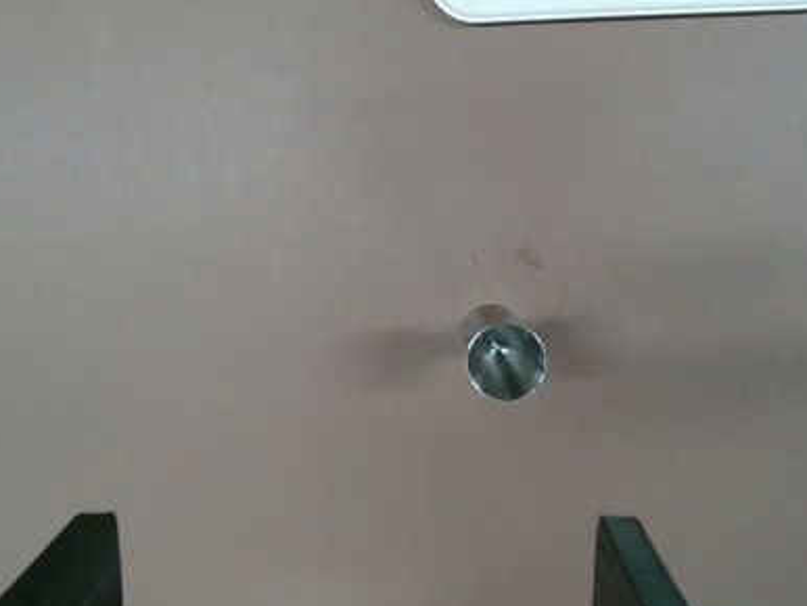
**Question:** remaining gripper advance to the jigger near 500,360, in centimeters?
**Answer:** 31.8cm or so.

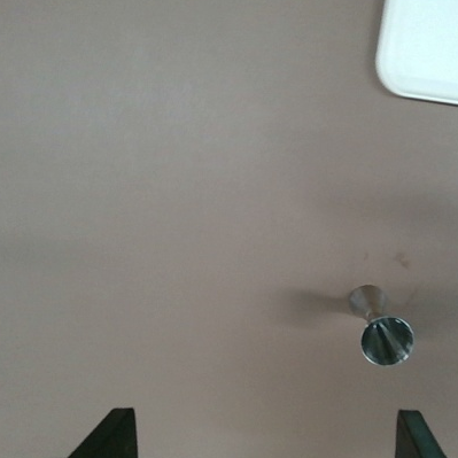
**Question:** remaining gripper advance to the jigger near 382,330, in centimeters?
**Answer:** 23.0cm or so.

